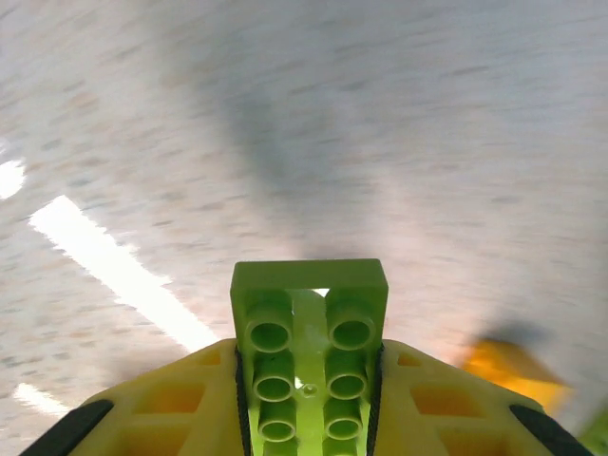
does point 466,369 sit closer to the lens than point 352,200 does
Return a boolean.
False

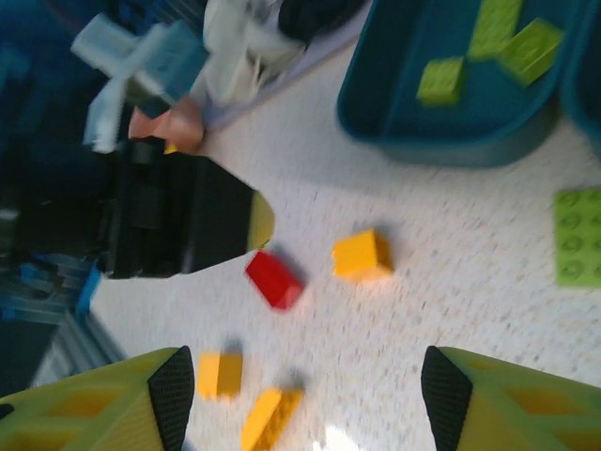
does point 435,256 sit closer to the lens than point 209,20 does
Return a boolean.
True

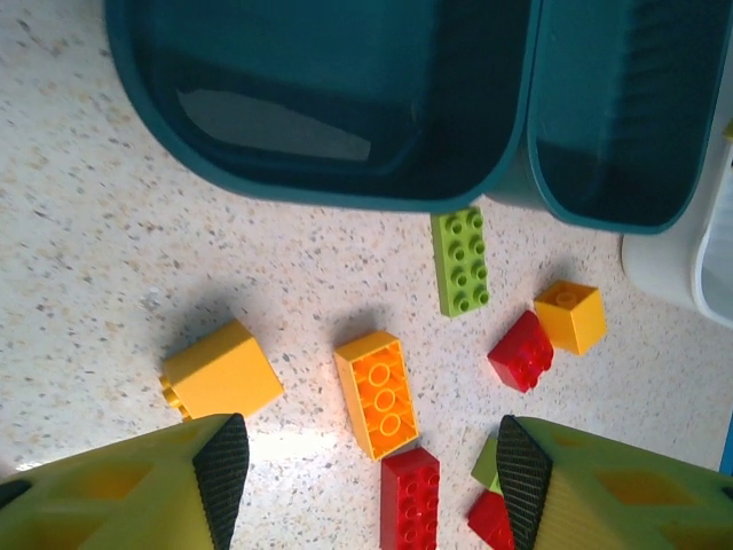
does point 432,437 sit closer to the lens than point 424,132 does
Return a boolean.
False

